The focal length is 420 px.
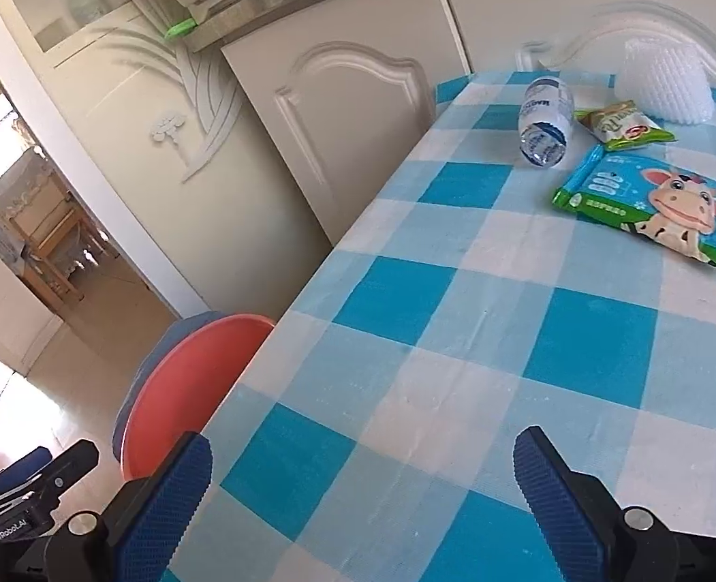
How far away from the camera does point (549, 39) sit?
1.190 ft

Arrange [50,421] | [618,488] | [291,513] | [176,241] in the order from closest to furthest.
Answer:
[618,488] < [291,513] < [176,241] < [50,421]

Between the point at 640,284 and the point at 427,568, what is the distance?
16.7 cm

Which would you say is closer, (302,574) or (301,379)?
(302,574)

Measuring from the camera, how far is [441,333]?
0.208 m

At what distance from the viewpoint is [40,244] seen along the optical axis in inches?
74.94

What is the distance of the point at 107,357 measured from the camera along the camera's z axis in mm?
1577

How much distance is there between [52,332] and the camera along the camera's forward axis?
205.6cm

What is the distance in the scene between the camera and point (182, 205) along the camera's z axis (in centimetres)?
70.6

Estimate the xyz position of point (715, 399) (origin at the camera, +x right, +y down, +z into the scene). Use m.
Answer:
(0.152, 0.043, 0.126)

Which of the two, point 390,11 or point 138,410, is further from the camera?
point 390,11

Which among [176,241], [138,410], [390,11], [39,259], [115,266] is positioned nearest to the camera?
[138,410]

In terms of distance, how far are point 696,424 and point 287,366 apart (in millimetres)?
209

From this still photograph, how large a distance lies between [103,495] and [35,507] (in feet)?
4.032

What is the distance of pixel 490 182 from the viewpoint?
281 millimetres

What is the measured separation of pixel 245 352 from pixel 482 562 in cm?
36.1

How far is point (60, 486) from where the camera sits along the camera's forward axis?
171 mm

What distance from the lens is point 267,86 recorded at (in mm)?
629

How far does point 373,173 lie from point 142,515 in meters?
0.654

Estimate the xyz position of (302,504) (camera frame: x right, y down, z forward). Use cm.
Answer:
(-2.5, 9.5, 17.0)

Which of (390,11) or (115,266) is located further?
(115,266)

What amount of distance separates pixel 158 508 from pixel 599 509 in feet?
0.312

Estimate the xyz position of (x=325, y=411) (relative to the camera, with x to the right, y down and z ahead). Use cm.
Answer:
(-1.6, 5.9, 20.2)
